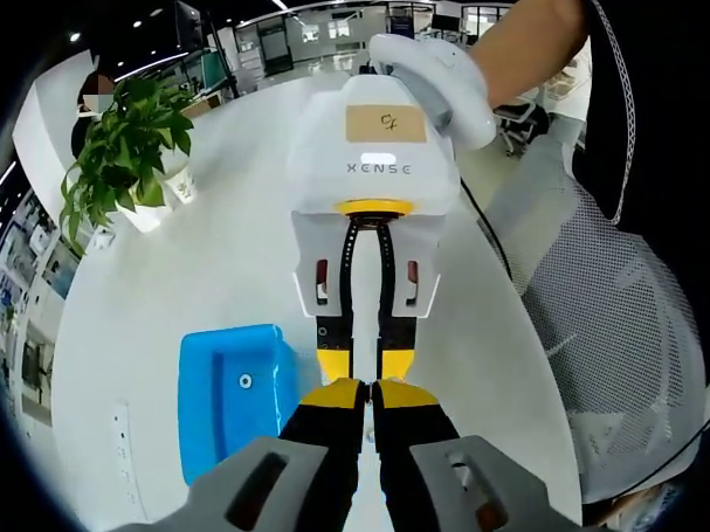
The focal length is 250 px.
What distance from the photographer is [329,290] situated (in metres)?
0.145

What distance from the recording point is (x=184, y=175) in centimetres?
41.3

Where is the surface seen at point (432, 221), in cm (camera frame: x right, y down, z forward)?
(4.4, -2.5, 13.4)

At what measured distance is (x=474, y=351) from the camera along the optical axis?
22.0 centimetres

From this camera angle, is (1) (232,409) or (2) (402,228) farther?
(1) (232,409)

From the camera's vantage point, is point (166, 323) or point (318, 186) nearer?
point (318, 186)

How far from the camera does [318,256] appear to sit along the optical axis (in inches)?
5.63

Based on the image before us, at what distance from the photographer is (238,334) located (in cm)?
21.1

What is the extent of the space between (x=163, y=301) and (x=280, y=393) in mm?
281

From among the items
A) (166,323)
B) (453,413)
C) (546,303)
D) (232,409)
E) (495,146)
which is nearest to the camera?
(453,413)

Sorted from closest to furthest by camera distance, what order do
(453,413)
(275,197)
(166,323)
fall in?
1. (453,413)
2. (166,323)
3. (275,197)

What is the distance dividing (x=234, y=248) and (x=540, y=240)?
425mm

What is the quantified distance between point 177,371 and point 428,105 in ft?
1.194

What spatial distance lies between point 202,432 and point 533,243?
0.437 metres

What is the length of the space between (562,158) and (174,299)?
555mm

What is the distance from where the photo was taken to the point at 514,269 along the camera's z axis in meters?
0.277

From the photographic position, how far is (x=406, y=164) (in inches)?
2.84

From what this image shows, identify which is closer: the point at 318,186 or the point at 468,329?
the point at 318,186

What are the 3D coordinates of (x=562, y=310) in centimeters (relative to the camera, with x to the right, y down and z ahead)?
(24.1, 5.1, 20.9)

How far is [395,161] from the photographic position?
0.072m

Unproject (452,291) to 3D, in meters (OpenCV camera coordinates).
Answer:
(0.110, 0.029, 0.263)

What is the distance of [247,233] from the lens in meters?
0.363

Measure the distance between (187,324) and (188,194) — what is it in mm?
327
